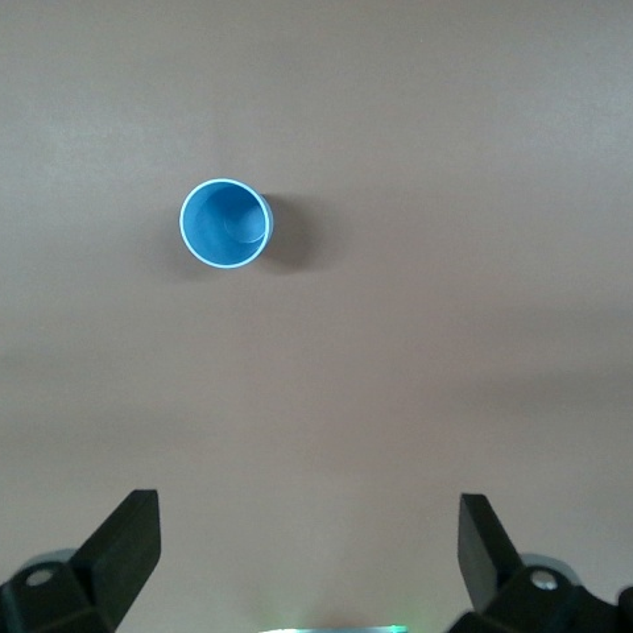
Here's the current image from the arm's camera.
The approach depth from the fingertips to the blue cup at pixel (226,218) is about 40.5 centimeters.
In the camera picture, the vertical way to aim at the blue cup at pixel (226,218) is up.
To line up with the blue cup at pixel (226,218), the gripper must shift left.
